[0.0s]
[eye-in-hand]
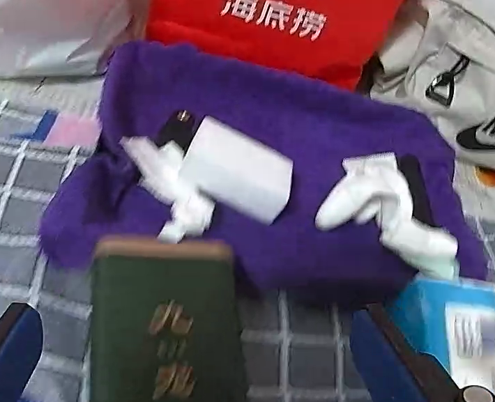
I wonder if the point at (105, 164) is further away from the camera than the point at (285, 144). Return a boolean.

false

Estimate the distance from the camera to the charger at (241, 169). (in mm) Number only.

311

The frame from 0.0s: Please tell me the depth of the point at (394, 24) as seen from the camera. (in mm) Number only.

437

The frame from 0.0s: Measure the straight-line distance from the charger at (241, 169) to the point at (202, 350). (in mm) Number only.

145

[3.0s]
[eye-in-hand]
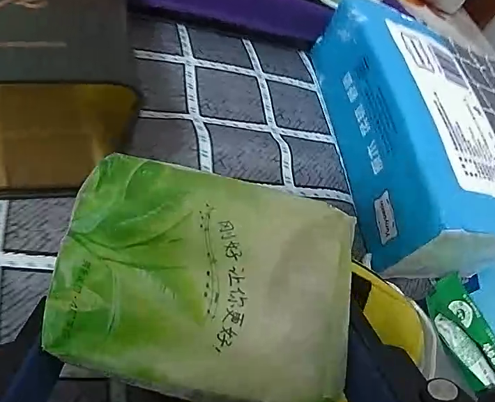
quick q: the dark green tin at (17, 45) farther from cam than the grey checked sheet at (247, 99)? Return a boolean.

false

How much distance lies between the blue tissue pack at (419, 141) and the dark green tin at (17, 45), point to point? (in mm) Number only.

162

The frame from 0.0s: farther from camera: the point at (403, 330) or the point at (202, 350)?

point at (403, 330)

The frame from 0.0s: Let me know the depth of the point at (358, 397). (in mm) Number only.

279

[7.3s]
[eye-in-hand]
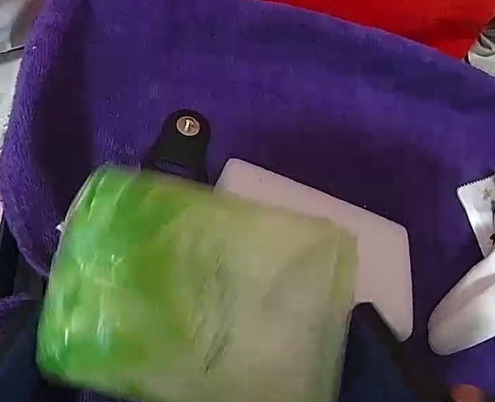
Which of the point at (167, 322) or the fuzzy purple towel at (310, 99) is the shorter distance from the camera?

point at (167, 322)

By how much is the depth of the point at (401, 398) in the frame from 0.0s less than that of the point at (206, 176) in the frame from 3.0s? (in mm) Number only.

24

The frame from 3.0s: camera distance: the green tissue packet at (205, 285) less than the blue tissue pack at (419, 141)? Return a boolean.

true

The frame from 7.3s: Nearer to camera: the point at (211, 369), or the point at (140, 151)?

point at (211, 369)

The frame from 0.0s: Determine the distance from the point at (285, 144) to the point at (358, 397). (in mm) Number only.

232

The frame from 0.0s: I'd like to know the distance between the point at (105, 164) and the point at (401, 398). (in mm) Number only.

247

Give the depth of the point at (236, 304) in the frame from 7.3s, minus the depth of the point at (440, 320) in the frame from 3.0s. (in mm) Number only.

-91

